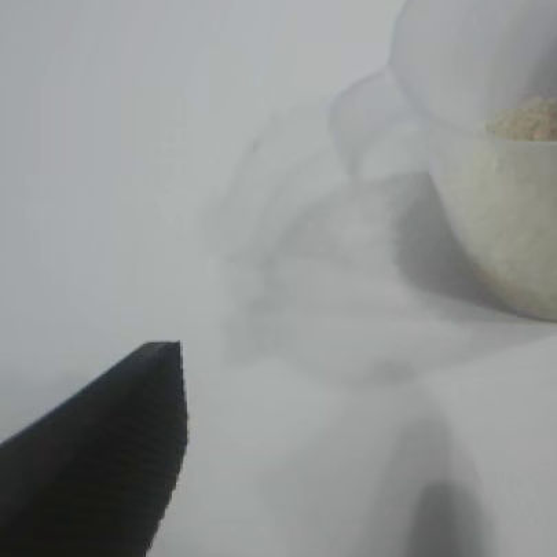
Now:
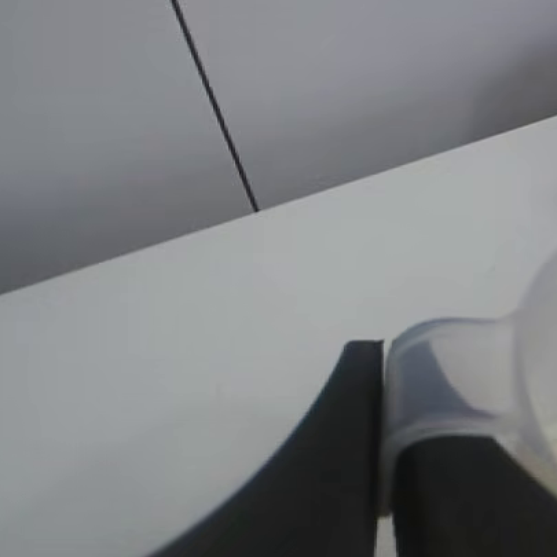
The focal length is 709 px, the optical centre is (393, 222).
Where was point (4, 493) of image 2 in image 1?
out of view
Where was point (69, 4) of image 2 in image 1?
out of view
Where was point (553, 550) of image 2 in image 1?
on the gripper
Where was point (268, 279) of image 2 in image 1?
out of view
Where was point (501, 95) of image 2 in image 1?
out of view
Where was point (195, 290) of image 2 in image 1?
out of view
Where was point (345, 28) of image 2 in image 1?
out of view
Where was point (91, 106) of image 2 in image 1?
out of view
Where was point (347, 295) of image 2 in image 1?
out of view
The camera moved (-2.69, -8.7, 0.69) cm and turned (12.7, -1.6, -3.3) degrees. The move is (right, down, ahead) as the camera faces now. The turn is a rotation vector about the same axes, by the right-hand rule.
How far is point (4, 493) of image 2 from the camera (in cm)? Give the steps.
Same point in image 1: out of view, so can't triangulate
Depth: about 31.4 cm
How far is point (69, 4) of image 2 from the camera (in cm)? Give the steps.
Same point in image 1: out of view, so can't triangulate
Depth: about 40.7 cm
